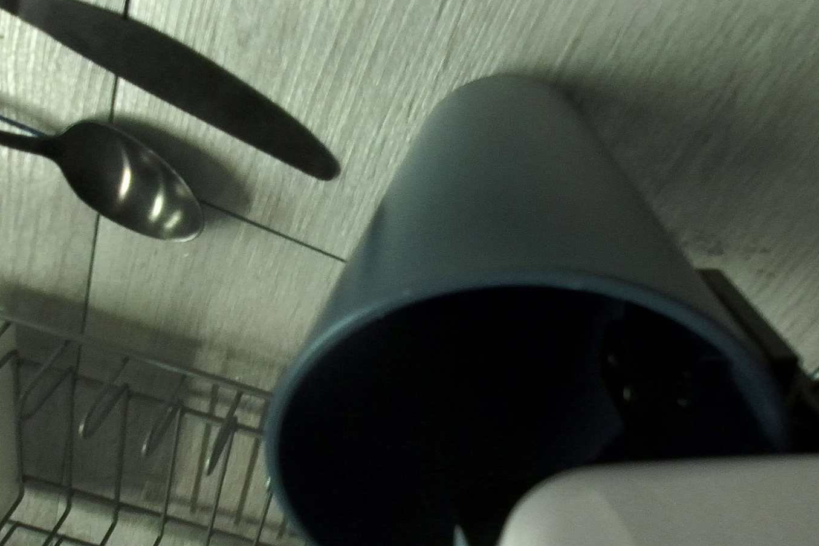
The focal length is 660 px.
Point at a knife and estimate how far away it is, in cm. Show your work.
Position in the image: (112, 39)
Endpoints: (150, 92), (177, 40)
Size in the image = √((177 − 150)² + (92 − 40)²) = 59 px
True size ≈ 2.2 cm
Distance = focal length × true size / size in the image = 660 × 2.2 / 59 = 24.6 cm
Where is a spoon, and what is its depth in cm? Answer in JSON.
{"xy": [120, 178], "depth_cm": 25.2}
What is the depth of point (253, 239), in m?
0.271
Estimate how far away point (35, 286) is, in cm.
29.8
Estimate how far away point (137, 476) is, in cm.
36.7
